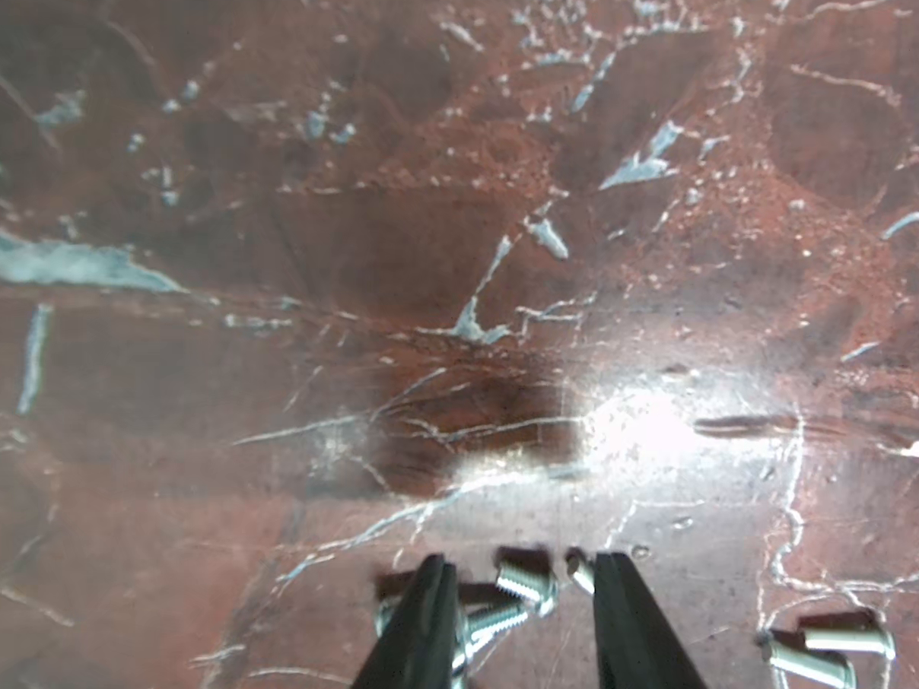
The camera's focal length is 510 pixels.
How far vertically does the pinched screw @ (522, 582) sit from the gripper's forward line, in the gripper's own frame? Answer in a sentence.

To line the gripper up with the pinched screw @ (522, 582) in its own frame, it must move 0.02 m down.

